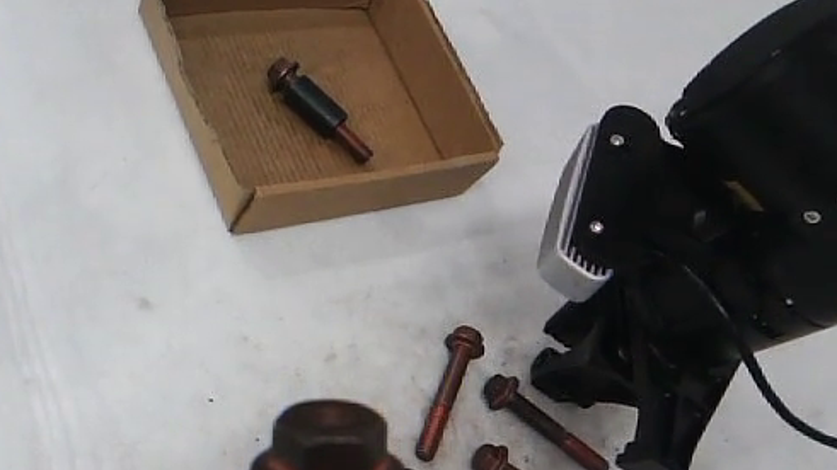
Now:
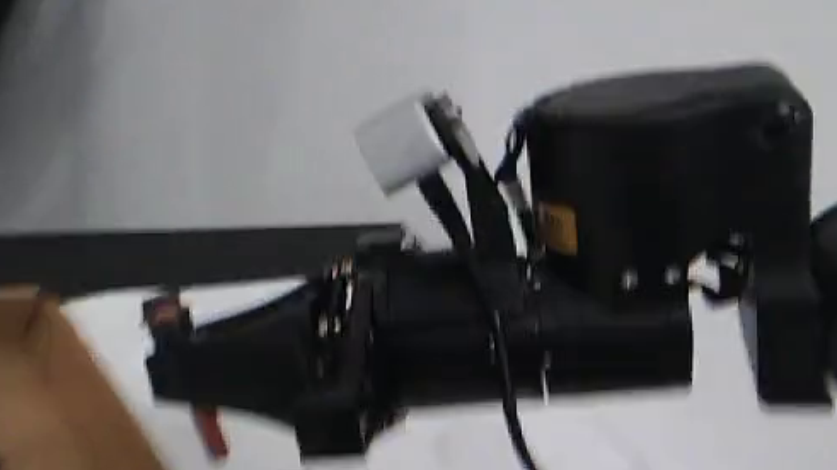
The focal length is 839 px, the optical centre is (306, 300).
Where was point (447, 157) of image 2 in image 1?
moved
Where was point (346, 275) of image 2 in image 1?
moved
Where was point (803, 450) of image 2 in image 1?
out of view
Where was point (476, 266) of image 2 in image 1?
moved
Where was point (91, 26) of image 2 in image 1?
out of view
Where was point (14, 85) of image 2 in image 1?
out of view
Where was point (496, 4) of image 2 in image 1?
out of view
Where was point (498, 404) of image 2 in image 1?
moved
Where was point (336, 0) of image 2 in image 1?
out of view
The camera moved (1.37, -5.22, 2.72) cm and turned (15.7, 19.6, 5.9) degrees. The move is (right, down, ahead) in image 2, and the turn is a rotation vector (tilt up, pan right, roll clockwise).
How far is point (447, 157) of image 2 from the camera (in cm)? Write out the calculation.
Same point in image 1: it moved, so can't triangulate
Depth ≈ 28.2 cm
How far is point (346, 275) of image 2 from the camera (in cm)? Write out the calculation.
Same point in image 1: it moved, so can't triangulate
Depth ≈ 31.0 cm
